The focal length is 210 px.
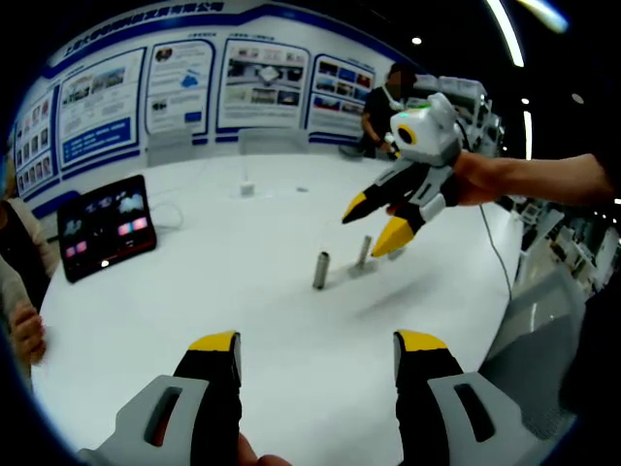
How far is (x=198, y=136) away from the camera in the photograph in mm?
1644

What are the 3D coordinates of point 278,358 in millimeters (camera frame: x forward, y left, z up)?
(185, 36, -125)

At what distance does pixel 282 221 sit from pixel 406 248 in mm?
264

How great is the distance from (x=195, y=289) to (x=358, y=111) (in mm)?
2874

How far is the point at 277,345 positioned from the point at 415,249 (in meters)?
0.34

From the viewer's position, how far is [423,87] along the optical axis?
182.4cm

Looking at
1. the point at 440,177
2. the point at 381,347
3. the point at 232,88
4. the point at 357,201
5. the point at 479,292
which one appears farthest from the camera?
the point at 232,88

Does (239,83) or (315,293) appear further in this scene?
(239,83)

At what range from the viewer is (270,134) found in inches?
40.19

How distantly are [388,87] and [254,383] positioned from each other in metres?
1.82

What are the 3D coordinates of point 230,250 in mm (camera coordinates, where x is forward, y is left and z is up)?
(323, 138, -21)

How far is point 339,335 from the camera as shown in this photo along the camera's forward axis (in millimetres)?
219

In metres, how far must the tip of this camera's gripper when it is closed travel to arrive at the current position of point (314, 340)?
0.11

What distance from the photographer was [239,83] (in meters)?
1.52

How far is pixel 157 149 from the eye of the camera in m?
1.31

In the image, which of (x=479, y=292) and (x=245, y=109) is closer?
(x=479, y=292)

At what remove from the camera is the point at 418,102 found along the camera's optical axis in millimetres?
2288

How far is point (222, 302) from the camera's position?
23.5 cm

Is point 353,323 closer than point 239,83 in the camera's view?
Yes

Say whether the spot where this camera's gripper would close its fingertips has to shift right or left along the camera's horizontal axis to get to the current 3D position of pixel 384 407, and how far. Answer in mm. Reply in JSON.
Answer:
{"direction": "right", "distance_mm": 67}

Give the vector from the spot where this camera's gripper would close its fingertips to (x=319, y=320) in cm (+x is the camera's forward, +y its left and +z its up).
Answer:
(12.0, -0.4, -4.2)

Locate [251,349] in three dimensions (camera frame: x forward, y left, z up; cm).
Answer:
(18.9, 6.6, -11.8)

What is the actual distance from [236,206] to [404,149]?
0.38m

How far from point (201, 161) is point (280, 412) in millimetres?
1018

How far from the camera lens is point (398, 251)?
1.258ft

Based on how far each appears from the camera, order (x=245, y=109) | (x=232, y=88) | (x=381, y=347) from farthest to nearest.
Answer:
(x=245, y=109), (x=232, y=88), (x=381, y=347)

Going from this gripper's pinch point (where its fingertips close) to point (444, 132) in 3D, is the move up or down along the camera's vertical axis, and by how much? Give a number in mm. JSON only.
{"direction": "up", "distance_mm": 173}
